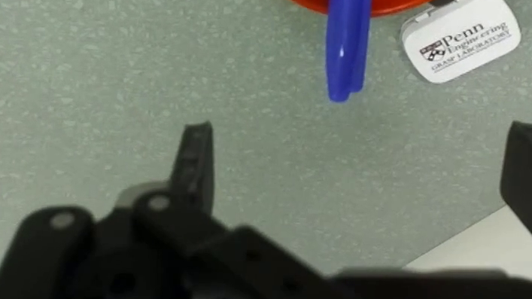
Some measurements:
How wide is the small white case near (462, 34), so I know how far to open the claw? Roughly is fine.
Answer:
approx. 6 cm
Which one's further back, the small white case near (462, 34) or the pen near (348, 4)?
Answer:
the small white case
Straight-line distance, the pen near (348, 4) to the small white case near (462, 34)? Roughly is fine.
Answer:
approx. 14 cm
